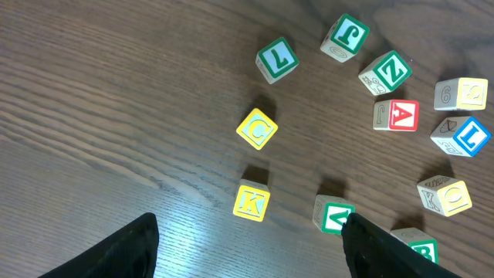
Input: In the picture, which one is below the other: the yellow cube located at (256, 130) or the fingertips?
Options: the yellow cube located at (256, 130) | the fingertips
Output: the fingertips
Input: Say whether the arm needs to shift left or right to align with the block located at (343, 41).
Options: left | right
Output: right
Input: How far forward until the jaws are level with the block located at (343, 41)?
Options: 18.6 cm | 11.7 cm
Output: 18.6 cm
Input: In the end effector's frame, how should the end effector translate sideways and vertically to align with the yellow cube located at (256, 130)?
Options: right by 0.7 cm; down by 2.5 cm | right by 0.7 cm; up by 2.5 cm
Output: right by 0.7 cm; down by 2.5 cm
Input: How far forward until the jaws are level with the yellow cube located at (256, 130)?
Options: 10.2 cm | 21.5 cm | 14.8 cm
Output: 14.8 cm
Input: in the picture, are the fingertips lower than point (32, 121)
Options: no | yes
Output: yes
